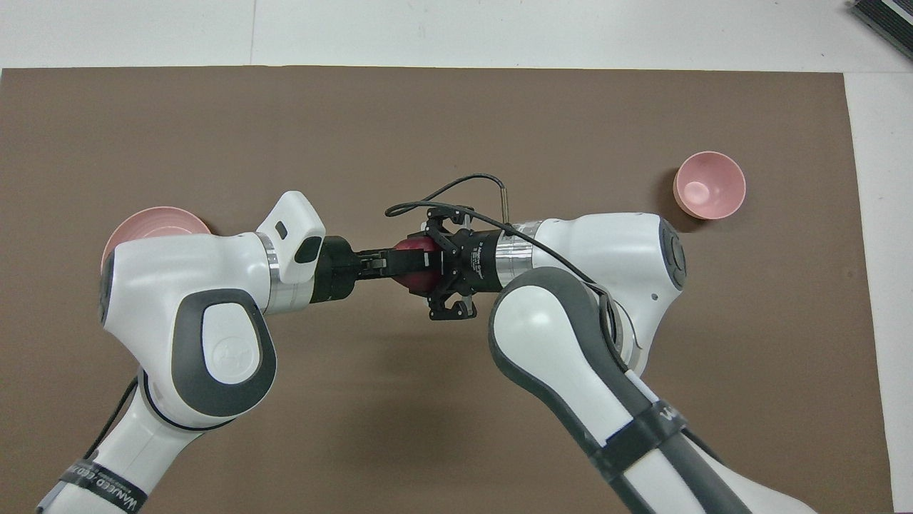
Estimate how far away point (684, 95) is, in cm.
93.0
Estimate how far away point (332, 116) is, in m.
0.919
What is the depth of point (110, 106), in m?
0.922
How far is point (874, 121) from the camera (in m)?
0.924
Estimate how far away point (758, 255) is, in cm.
88.7
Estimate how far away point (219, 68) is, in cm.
92.6
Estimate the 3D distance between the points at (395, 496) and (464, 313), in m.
0.411
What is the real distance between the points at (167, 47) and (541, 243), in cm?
86.5
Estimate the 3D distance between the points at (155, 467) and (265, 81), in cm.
70.6
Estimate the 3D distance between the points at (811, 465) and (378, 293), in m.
0.803
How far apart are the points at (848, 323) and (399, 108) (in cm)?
90.1
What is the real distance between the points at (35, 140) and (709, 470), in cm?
116.6
